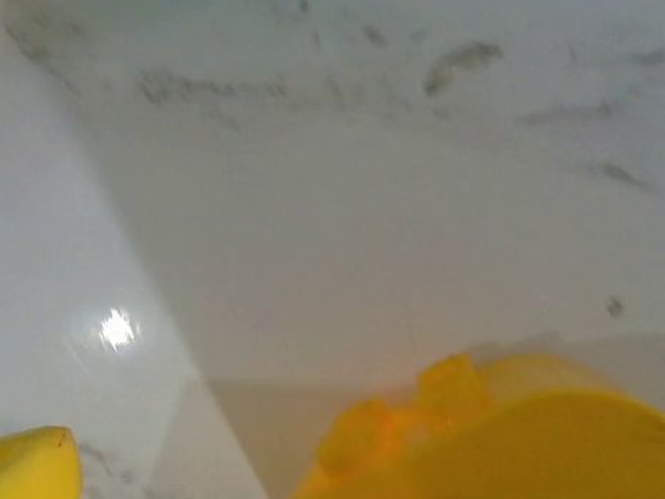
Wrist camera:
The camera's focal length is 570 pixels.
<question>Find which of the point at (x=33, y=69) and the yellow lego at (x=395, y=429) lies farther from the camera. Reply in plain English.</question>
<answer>The point at (x=33, y=69), I'd say.</answer>
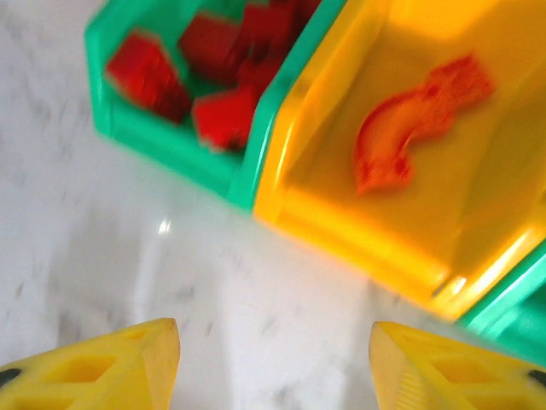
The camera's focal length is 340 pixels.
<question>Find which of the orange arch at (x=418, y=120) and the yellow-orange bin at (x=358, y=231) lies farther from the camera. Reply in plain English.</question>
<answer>The orange arch, I'd say.</answer>
